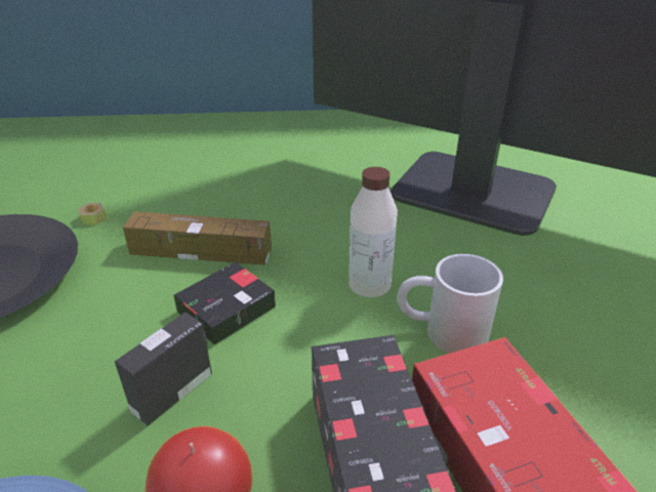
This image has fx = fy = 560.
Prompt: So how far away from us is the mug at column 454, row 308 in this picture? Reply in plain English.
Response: The mug at column 454, row 308 lies at roughly 22.1 in from the camera.

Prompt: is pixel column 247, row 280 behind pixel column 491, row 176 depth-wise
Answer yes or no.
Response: No.

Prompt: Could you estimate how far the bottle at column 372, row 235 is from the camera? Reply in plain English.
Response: As far as I can tell, the bottle at column 372, row 235 is 24.3 in from the camera.

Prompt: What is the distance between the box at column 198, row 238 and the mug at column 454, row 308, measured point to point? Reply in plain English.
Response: Taking depth into account, the box at column 198, row 238 and the mug at column 454, row 308 are 13.0 in apart.

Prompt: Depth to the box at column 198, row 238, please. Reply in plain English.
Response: Relative to the camera, the box at column 198, row 238 sits at a depth of 27.8 in.

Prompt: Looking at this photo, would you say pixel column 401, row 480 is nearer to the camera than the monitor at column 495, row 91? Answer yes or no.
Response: Yes.

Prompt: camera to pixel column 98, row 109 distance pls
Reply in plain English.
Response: The distance between the lens and pixel column 98, row 109 is 42.9 in.

